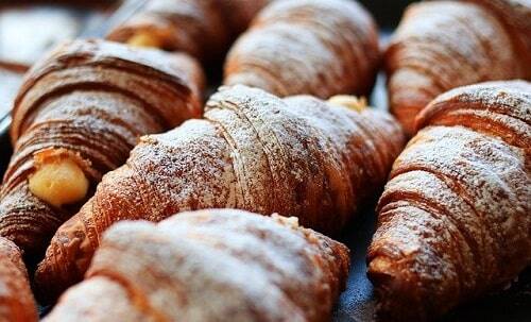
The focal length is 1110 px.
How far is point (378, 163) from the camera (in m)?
0.452
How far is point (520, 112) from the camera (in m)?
0.425
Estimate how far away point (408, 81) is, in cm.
51.4
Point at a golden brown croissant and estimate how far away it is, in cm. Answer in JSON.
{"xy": [237, 171], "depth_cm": 41.5}
